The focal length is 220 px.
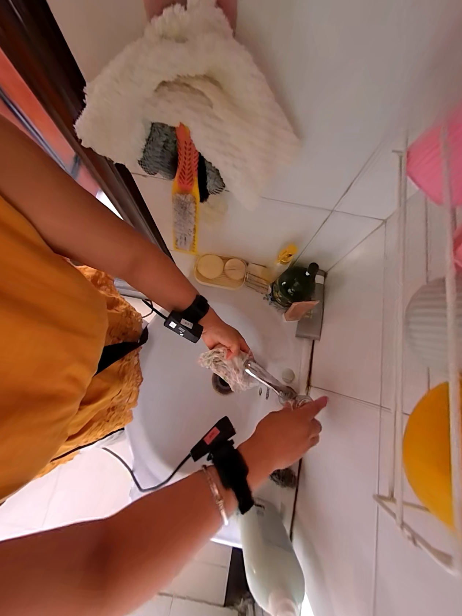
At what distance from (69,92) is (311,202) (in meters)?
0.332

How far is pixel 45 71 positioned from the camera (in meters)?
0.232

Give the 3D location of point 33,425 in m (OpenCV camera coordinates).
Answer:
(-0.186, 0.111, 0.206)

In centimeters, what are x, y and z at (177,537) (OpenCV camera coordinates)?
(-5.5, 23.5, 22.3)

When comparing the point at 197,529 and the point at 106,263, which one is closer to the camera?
the point at 197,529

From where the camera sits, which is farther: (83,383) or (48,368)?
(83,383)

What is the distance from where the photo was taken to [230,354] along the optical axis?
1.538 ft

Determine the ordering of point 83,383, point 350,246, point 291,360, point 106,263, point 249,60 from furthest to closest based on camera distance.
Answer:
point 291,360, point 350,246, point 106,263, point 83,383, point 249,60

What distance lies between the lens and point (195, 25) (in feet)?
0.526

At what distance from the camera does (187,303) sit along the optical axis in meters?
0.427

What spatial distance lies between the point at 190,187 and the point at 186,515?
0.371 metres

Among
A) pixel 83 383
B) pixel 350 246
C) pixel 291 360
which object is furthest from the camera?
pixel 291 360

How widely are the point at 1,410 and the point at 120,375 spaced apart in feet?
0.650

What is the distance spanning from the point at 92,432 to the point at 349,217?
0.544 m

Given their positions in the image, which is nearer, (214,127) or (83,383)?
(214,127)

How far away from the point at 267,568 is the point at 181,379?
0.353m

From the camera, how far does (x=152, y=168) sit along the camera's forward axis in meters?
0.265

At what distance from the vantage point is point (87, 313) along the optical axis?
0.856 ft

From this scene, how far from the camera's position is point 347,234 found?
392 millimetres

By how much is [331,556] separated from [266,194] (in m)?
0.579

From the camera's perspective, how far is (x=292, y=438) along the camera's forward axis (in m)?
0.318

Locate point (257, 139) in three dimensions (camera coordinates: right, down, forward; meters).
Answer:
(0.024, -0.157, 0.205)

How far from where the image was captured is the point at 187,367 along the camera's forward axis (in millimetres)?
559
